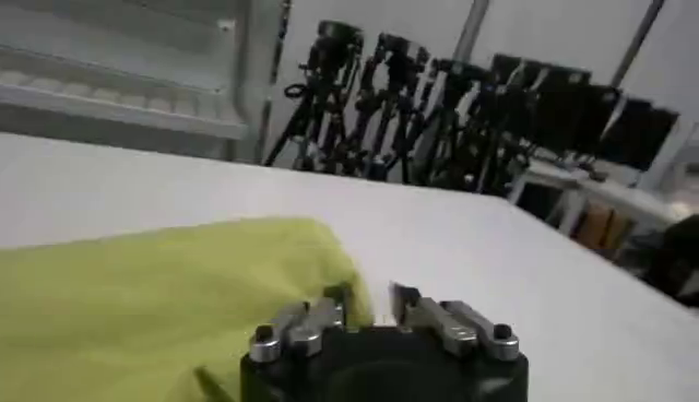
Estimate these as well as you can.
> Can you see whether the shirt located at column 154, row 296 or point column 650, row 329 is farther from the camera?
Point column 650, row 329.
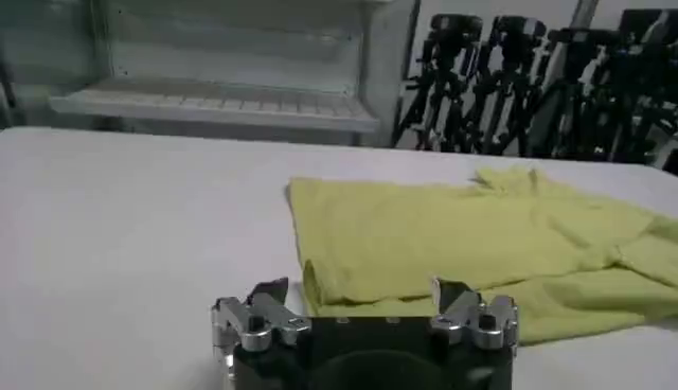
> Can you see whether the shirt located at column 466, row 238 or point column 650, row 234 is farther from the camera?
Point column 650, row 234.
